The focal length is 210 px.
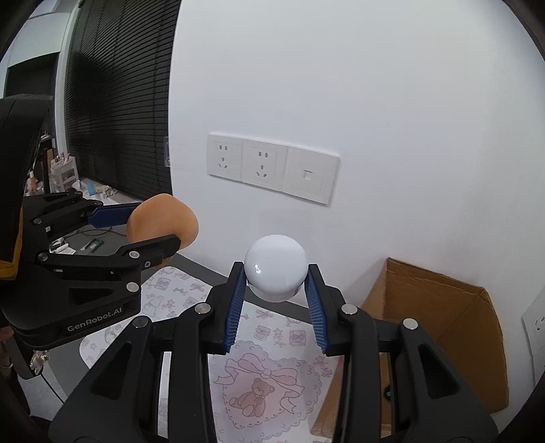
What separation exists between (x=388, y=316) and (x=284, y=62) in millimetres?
545

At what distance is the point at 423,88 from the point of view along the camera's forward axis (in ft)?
0.682

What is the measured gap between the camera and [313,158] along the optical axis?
0.325 meters

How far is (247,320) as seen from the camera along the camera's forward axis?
0.440 m

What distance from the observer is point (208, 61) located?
1.017 ft

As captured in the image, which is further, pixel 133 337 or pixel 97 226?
pixel 97 226

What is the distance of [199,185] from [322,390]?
511mm

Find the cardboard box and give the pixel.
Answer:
(439, 327)

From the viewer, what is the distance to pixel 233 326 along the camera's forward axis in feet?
0.247

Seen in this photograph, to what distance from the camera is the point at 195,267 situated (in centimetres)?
56.8

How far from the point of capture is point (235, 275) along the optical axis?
99 mm

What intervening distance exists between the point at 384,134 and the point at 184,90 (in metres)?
0.391

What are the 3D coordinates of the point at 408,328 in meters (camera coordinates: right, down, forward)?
(0.049, 0.041, 0.057)

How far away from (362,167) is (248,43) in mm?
292

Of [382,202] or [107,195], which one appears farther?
[107,195]

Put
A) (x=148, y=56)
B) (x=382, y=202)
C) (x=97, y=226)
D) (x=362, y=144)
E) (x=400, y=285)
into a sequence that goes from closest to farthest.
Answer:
1. (x=97, y=226)
2. (x=362, y=144)
3. (x=382, y=202)
4. (x=400, y=285)
5. (x=148, y=56)

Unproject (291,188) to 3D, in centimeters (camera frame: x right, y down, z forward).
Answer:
(3.0, -4.7, 36.4)

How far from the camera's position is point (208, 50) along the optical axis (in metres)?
0.300
